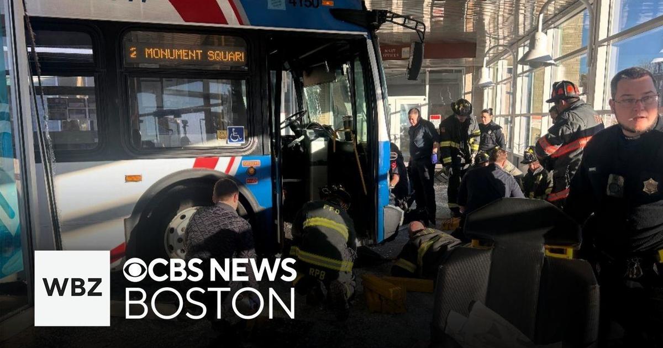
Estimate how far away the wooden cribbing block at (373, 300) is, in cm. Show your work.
Endpoints: (369, 290), (374, 312)
True size ≈ 19.8 cm
Size in pixels = √((374 − 369)² + (312 − 290)²) = 23 px
Focal length ≈ 480 px
Distance = focal length × true size / size in pixels = 480 × 19.8 / 23 = 413.2 cm
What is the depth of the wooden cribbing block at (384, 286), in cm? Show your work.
Endpoints: (362, 279), (405, 296)
True size ≈ 39.5 cm
Size in pixels = √((405 − 362)² + (296 − 279)²) = 46 px
Distance = focal length × true size / size in pixels = 480 × 39.5 / 46 = 412.2 cm
